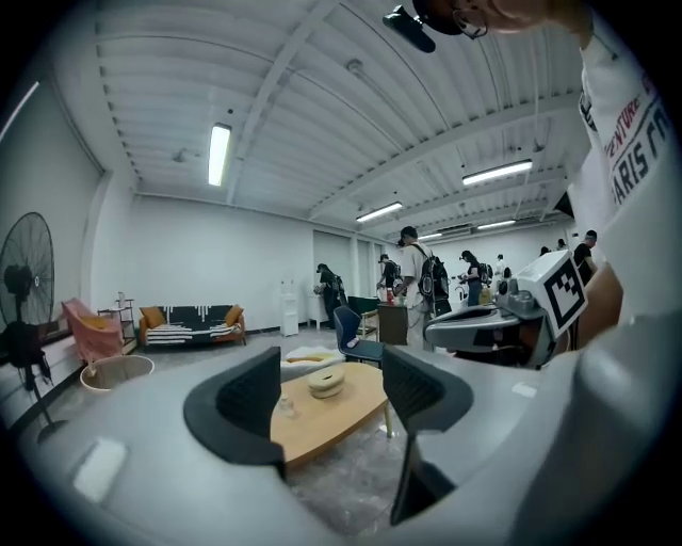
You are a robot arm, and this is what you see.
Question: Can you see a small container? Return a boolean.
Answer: True

